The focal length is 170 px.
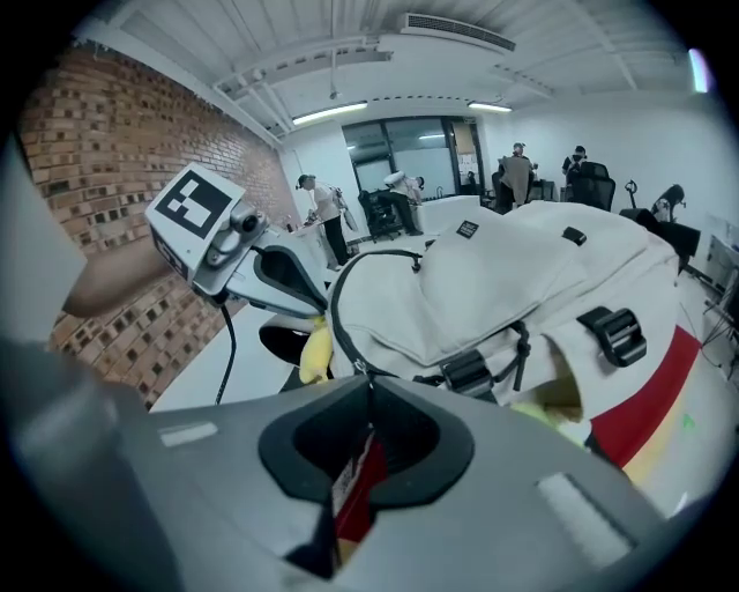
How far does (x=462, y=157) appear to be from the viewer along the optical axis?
3.516 metres

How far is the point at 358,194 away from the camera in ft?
11.242

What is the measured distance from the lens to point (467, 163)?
358.9 centimetres

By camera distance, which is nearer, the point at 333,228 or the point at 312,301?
the point at 312,301

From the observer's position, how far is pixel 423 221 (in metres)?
3.261

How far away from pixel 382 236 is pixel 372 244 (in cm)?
38.0

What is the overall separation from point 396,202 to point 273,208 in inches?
93.39

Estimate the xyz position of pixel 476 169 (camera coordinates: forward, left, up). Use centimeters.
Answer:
(367.4, -270.8, 320.7)

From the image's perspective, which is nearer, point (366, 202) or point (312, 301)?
point (312, 301)

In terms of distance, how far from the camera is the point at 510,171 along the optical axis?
1.356 metres

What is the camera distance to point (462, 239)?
27.9cm

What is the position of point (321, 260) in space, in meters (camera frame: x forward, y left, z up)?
(2.393, 0.742, 0.423)

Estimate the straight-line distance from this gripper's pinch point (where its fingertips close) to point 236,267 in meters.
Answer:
0.148

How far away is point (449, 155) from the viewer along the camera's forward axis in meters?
3.472

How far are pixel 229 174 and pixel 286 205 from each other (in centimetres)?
157.4

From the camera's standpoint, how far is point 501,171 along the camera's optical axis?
57.47 inches

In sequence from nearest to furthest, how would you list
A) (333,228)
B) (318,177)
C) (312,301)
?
1. (312,301)
2. (333,228)
3. (318,177)

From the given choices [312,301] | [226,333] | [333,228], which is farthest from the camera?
[333,228]

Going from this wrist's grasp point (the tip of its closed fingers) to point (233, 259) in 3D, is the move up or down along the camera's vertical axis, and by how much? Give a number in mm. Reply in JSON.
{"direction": "up", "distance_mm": 82}

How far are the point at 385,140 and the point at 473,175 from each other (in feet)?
7.836

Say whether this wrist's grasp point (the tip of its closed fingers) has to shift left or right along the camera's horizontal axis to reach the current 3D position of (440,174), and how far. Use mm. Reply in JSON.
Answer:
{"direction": "right", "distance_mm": 1635}

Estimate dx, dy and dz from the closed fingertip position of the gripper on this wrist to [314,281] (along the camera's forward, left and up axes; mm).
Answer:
(86, 60, 63)

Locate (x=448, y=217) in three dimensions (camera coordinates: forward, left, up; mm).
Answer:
(3276, -1534, 1492)

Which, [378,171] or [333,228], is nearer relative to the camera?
[333,228]

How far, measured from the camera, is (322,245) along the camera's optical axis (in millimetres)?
2596

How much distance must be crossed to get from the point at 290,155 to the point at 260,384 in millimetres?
3992

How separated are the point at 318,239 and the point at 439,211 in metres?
2.412
